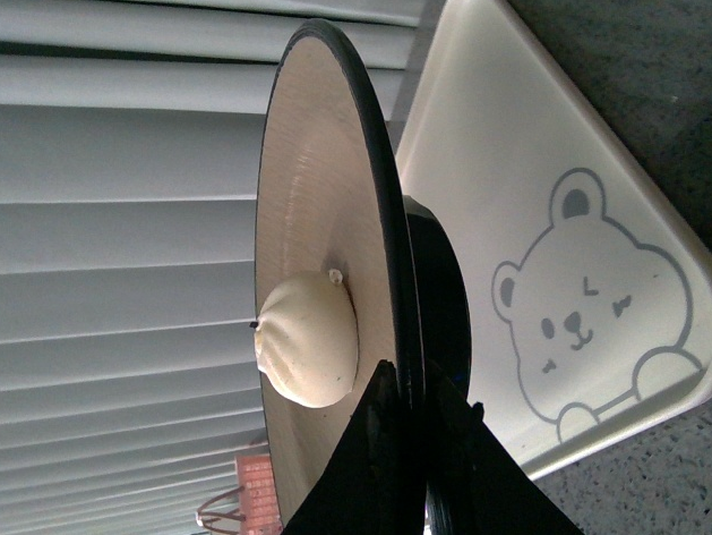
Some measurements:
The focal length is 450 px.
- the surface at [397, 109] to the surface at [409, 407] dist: 339 mm
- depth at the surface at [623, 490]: 179 mm
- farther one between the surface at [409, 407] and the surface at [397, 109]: the surface at [397, 109]
